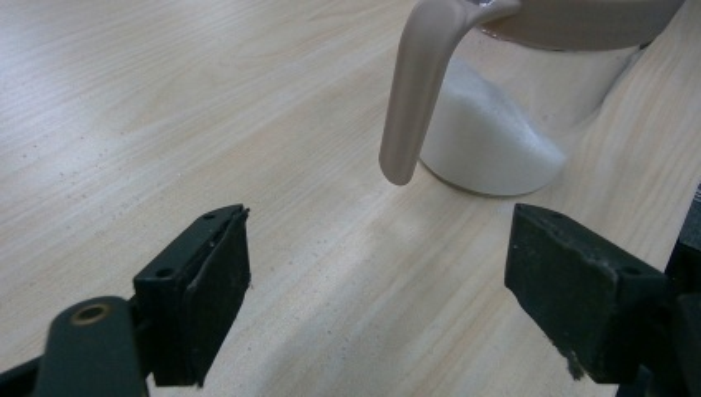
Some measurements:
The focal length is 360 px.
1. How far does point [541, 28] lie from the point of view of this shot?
about 0.105 meters
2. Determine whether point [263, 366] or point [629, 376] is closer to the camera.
point [629, 376]
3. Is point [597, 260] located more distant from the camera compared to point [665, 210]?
no
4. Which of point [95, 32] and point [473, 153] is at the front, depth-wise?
point [473, 153]
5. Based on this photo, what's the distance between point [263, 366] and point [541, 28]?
about 0.139 meters
